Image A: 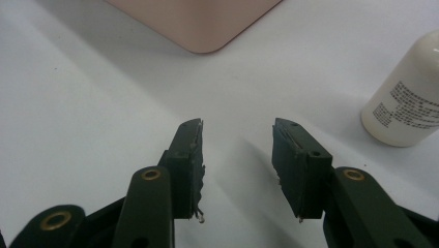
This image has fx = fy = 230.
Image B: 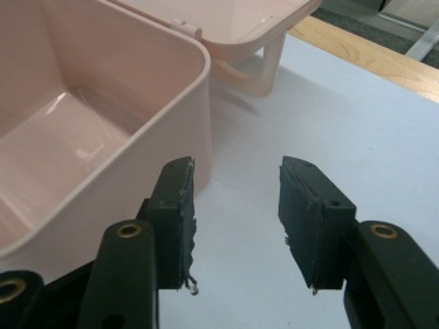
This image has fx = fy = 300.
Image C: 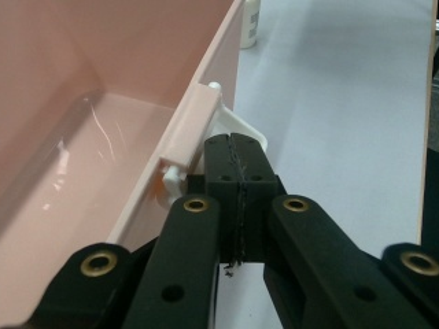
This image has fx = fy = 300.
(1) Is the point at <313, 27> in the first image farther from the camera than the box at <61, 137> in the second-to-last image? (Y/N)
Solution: N
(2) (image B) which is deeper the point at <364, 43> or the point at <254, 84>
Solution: the point at <364, 43>
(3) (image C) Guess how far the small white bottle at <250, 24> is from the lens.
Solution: about 284 millimetres
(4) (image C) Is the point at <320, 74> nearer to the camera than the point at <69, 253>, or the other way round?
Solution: the point at <69, 253>
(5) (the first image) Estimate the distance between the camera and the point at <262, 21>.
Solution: about 183 millimetres
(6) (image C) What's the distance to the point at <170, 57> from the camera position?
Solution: about 216 millimetres
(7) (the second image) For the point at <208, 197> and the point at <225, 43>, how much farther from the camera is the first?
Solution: about 76 millimetres
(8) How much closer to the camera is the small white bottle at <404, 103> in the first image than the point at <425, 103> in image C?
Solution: 175 millimetres
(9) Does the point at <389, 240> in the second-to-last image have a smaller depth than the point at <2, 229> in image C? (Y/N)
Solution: Y
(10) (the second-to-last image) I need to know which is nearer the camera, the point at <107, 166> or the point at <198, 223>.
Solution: the point at <107, 166>
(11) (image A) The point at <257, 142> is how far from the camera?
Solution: about 127 millimetres
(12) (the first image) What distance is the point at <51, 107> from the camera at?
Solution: about 156 millimetres
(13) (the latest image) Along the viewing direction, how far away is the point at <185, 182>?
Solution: about 84 millimetres
